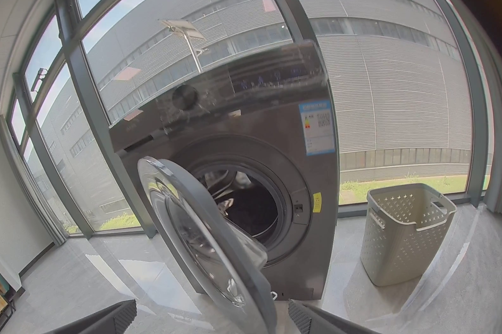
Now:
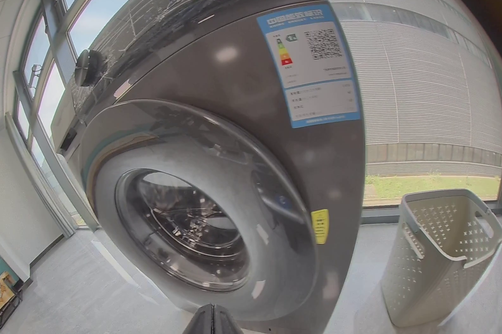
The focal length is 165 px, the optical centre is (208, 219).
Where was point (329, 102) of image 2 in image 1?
[322, 145]
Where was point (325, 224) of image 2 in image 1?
[319, 201]
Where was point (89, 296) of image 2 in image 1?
[98, 297]
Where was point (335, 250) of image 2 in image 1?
[326, 216]
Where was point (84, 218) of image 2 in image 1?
[79, 225]
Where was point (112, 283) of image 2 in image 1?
[123, 283]
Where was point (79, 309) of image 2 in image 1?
[89, 311]
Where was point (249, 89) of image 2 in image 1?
[289, 137]
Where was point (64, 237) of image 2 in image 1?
[55, 245]
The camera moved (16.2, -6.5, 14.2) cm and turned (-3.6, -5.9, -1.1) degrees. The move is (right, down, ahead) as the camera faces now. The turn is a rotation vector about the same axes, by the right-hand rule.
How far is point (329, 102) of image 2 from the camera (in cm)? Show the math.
Same point in image 1: (322, 145)
Lens distortion: too large to triangulate
Depth ≈ 10.2 cm
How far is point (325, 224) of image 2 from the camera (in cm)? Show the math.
Same point in image 1: (319, 201)
Lens distortion: too large to triangulate
Depth ≈ 17.3 cm
